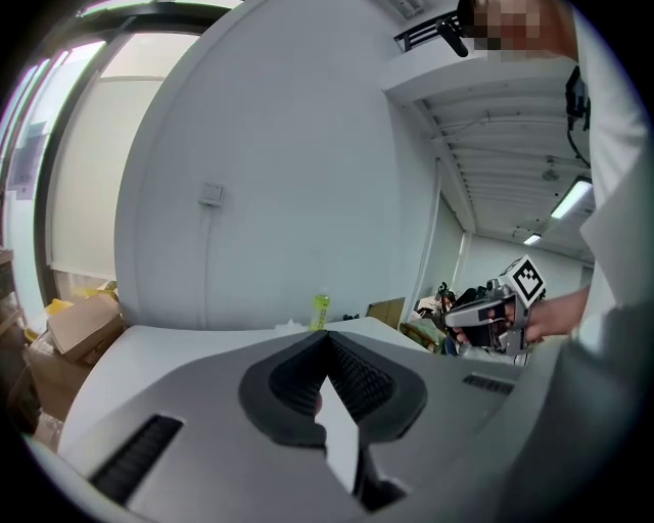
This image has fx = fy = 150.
Question: The green bottle or the spot at pixel (262,327), which one's closer? Reply in plain English.
Answer: It's the green bottle.

Question: Given the spot at pixel (274,217) and the spot at pixel (442,202), return the one closer to the camera. Reply in plain English.
Answer: Pretty sure it's the spot at pixel (274,217).

Question: Which is at less depth: the spot at pixel (457,263) or the spot at pixel (403,230)? Reply in plain English.
Answer: The spot at pixel (403,230).

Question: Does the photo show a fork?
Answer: No.

